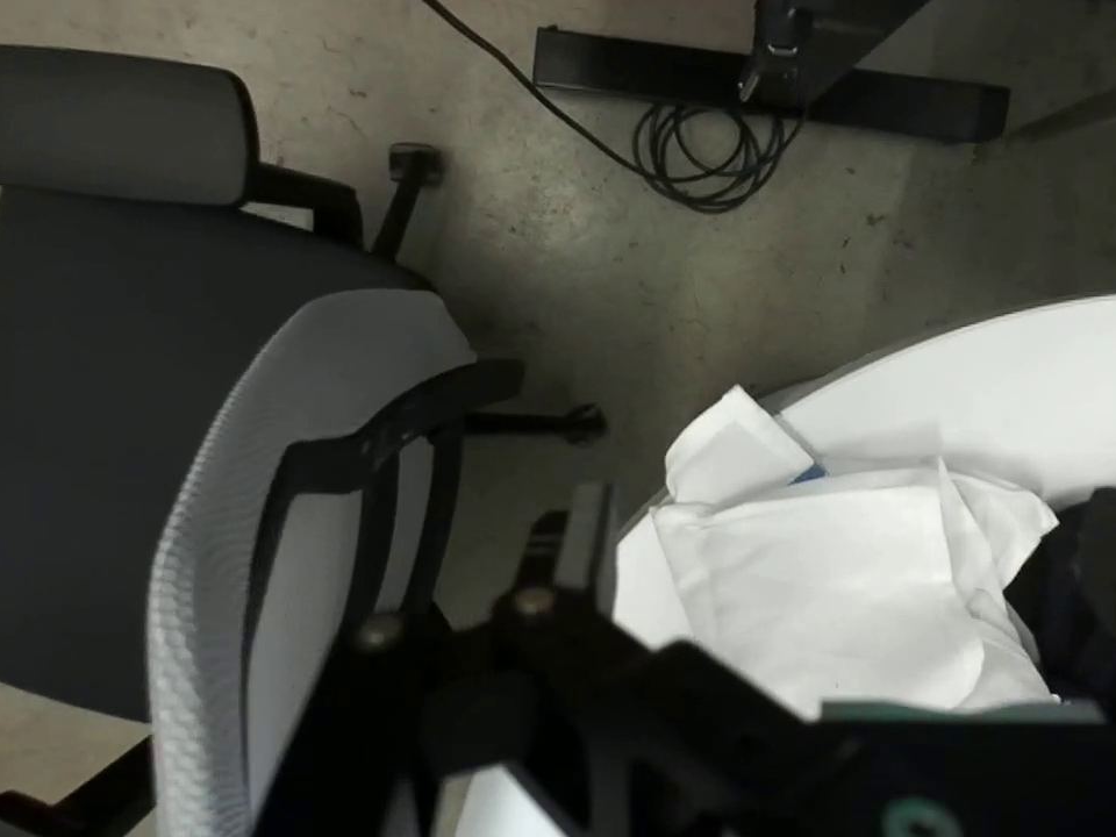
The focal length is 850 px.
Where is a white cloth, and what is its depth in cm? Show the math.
Pixel: (842, 571)
Endpoints: (652, 510), (1019, 640)
Size in pixels = √((1019 - 652)² + (640 - 510)²) = 389 px
True size ≈ 22.5 cm
Depth = focal length · true size / size in pixels = 850 · 22.5 / 389 = 49.2 cm
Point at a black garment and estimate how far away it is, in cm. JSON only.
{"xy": [1089, 670], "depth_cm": 48.9}
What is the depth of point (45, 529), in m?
0.790
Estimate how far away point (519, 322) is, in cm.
134.3
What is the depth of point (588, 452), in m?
1.379
